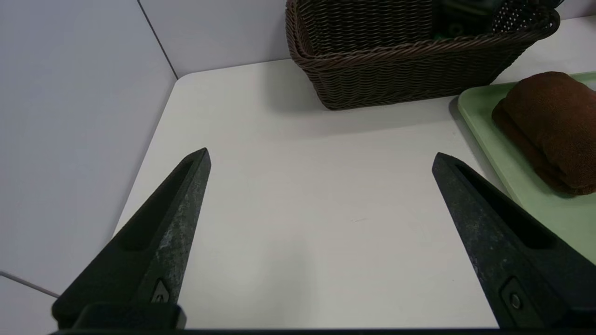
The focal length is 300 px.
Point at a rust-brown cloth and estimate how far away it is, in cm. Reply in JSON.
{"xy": [545, 112], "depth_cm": 29.7}
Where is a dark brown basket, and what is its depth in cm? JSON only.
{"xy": [371, 61], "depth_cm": 32.5}
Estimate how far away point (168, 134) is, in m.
0.44
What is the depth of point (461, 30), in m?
0.46
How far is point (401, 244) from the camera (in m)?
0.28
